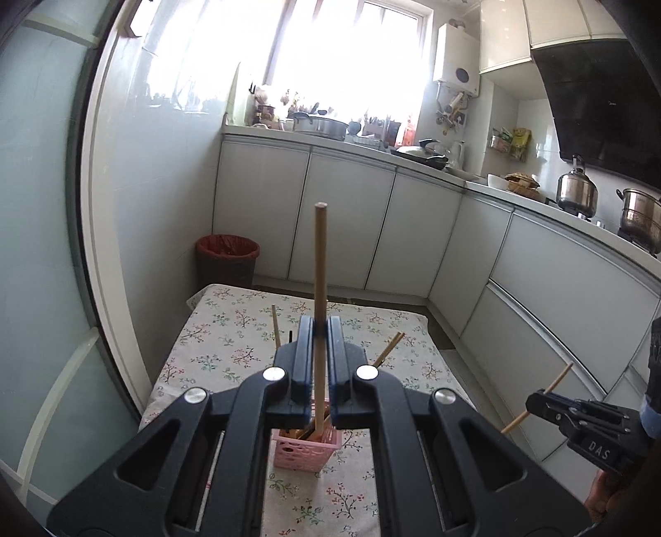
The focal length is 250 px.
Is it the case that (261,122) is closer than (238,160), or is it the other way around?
(238,160)

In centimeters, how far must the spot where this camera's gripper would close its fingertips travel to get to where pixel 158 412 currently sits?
34.7

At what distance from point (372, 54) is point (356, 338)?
5.990 ft

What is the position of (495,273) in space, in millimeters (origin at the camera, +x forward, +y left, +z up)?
(864, -727, -55)

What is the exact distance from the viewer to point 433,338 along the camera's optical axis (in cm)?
114.2

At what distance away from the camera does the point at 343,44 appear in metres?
1.304

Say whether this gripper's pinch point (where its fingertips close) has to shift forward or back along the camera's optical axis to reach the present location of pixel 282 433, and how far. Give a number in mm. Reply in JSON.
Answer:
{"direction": "forward", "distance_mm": 116}

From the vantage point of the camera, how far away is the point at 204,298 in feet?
1.861

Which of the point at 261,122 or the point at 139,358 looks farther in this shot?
the point at 261,122

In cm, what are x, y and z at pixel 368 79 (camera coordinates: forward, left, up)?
(140.6, -34.2, 124.2)

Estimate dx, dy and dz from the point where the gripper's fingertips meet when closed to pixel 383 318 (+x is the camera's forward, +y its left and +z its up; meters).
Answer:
(0.532, -0.177, -0.123)

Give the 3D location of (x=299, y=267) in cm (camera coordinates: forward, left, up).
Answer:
(122.5, 9.5, -3.4)

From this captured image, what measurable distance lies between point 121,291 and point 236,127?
2.898ft

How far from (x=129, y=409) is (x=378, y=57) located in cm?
213.5

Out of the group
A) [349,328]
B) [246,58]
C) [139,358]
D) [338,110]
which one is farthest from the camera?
[338,110]

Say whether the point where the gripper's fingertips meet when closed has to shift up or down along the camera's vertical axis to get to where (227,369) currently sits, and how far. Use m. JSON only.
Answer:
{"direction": "down", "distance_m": 0.161}

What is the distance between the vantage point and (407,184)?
110.0 cm

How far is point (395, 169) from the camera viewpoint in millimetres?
1070

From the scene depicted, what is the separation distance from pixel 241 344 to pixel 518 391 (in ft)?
3.007

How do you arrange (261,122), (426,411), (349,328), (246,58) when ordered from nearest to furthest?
(426,411), (349,328), (246,58), (261,122)

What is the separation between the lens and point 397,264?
1.263 m

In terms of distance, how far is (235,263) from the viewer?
34.70 inches

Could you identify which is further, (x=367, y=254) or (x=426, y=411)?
(x=367, y=254)

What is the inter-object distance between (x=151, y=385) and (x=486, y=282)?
1184 millimetres

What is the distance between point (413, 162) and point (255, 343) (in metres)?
1.009

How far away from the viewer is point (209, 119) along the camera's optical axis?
0.766m

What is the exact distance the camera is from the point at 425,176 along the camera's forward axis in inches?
42.92
